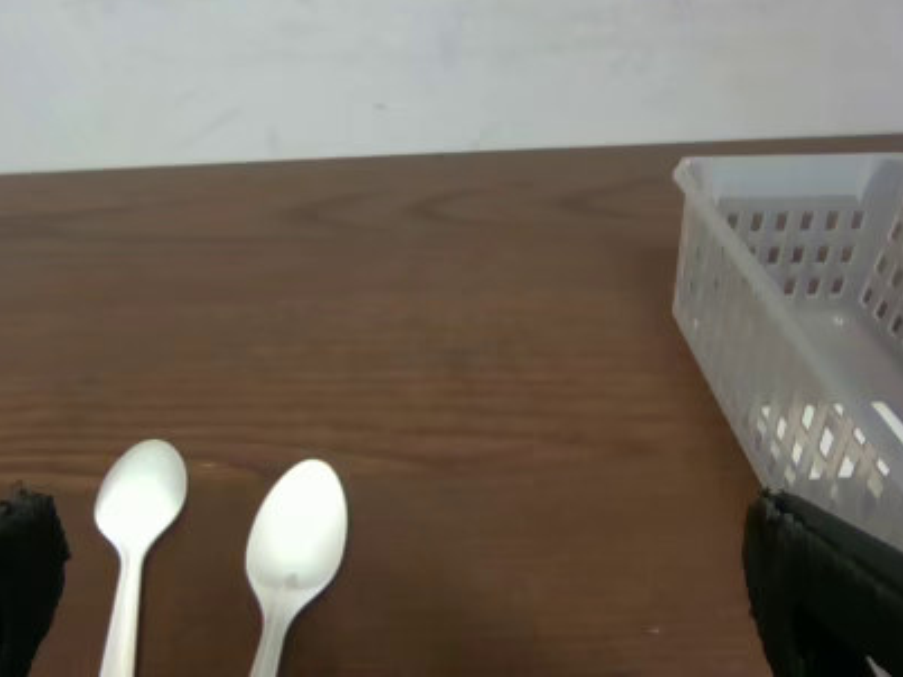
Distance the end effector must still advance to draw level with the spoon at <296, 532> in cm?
about 13.9 centimeters
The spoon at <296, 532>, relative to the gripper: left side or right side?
left
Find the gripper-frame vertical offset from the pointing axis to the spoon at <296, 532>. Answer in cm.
down by 14.2 centimeters
